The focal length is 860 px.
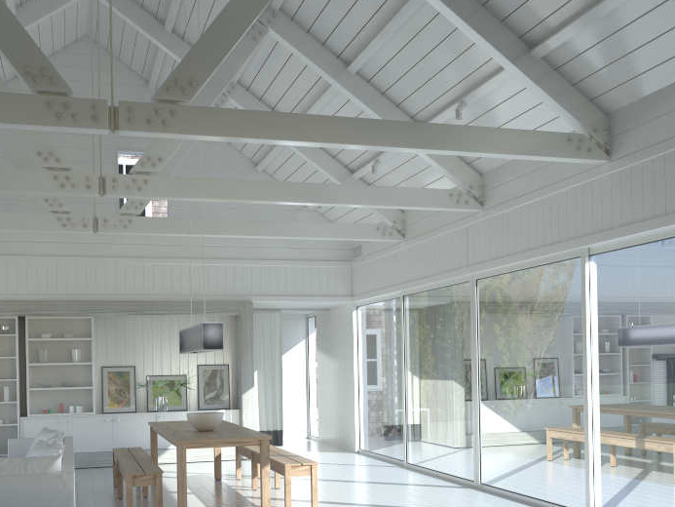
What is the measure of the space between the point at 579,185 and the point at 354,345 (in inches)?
259

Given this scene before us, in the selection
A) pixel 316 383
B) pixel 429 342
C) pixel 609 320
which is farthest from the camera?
pixel 316 383

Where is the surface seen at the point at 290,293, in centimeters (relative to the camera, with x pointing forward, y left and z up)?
(1350, 73, -64)

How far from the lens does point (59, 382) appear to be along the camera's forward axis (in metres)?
12.8

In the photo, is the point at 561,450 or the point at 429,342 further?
the point at 429,342

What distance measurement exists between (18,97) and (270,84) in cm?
513

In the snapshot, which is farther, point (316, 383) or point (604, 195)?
point (316, 383)

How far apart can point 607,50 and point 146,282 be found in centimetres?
809

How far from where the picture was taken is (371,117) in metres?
9.97

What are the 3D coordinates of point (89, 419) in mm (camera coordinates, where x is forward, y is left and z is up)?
(12415, 3641, -2428)

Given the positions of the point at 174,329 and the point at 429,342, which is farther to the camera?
the point at 174,329

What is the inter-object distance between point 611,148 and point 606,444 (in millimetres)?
2499

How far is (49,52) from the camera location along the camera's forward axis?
1275 centimetres

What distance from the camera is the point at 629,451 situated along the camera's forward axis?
6.94m

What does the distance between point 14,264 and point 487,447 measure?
7.25m

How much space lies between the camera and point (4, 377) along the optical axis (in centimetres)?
1231

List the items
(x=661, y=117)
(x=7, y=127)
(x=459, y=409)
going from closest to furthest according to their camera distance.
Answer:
(x=7, y=127) → (x=661, y=117) → (x=459, y=409)

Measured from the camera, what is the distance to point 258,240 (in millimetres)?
13451

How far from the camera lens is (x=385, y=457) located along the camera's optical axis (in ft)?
40.5

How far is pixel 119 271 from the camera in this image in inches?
503

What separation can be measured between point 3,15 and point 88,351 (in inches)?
305

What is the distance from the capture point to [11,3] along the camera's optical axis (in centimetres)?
1021

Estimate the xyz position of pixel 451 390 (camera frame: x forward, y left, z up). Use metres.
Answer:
(10.19, -1.37, -1.64)
